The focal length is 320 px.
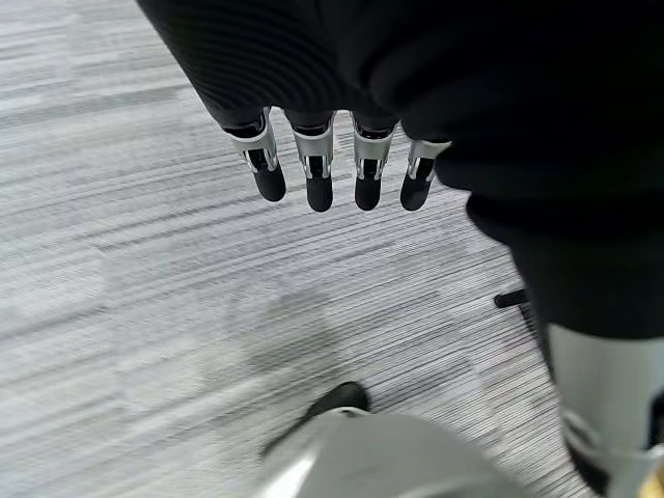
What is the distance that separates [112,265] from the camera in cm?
50.7

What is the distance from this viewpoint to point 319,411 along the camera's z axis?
1.537 ft

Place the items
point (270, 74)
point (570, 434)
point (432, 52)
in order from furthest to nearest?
point (570, 434)
point (270, 74)
point (432, 52)

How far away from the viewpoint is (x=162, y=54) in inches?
24.52

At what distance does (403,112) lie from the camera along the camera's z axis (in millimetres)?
64

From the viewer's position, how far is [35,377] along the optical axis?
0.45 metres

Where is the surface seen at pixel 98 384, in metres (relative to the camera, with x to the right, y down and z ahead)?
(-0.341, 0.165, 0.461)

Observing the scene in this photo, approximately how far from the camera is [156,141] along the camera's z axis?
574 millimetres

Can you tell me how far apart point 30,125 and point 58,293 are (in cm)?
30.7

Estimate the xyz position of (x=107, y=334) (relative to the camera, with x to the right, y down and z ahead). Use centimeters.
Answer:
(-34.1, 9.8, 48.0)

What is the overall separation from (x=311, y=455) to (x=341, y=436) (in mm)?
33

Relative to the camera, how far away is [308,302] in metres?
0.54

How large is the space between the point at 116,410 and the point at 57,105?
526 mm

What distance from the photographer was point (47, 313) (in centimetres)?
47.4

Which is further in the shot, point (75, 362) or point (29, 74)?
point (29, 74)

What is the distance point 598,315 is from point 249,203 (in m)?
0.56

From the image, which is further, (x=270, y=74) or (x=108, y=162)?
(x=108, y=162)

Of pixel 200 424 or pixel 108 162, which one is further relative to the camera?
pixel 108 162

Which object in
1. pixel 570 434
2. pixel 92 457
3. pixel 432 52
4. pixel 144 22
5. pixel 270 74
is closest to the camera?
pixel 432 52

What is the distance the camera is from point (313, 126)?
0.13 meters

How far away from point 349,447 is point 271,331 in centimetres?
28.3

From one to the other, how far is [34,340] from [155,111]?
0.42 metres

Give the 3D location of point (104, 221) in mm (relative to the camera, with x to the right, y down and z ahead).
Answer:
(-376, -74, 523)
